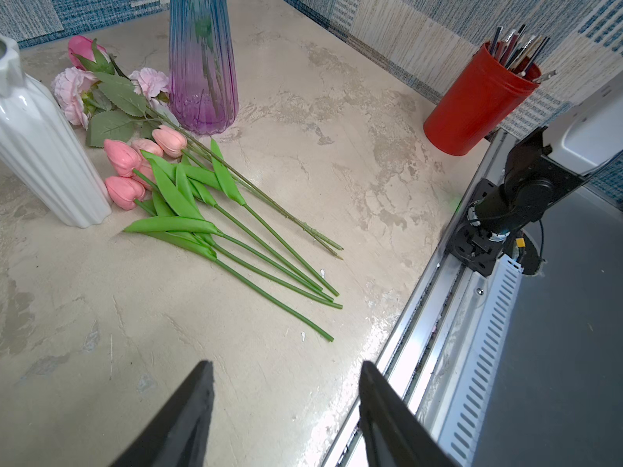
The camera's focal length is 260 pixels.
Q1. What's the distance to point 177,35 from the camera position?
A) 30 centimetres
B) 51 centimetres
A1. A)

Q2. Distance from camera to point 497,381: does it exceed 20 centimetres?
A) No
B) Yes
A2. B)

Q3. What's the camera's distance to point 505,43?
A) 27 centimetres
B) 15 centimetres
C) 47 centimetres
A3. C)

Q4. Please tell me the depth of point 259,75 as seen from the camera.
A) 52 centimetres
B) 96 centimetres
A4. A)

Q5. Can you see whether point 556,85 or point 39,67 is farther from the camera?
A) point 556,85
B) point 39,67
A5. A)

